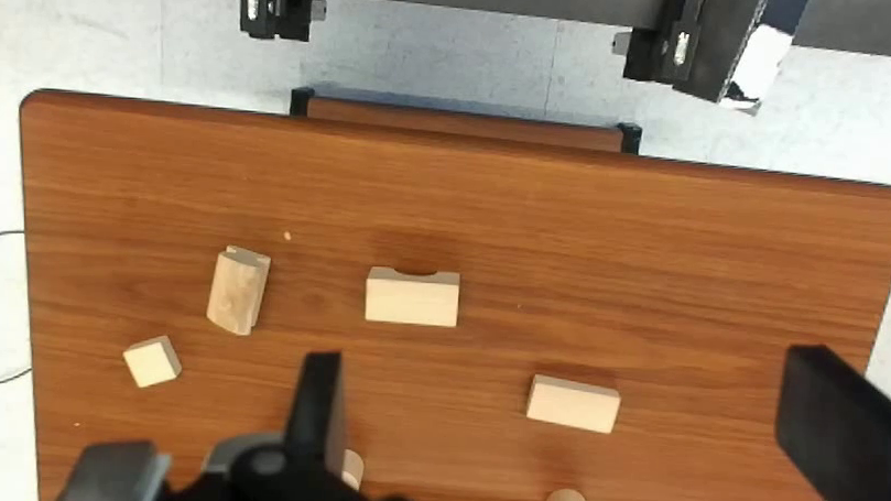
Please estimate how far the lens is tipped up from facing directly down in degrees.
16°.
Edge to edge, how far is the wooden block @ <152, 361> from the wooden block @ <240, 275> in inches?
2.0 inches.
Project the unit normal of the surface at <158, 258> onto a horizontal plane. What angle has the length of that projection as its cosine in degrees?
90°.
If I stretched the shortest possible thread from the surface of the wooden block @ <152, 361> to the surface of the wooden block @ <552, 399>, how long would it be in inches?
9.9 inches.
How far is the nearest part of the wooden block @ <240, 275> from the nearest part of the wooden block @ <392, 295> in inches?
2.7 inches.
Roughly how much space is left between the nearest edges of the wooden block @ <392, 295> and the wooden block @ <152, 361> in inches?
5.8 inches.
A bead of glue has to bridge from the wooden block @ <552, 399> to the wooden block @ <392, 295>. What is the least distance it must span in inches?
2.9 inches.
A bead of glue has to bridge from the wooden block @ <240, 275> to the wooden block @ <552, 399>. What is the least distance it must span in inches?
7.7 inches.
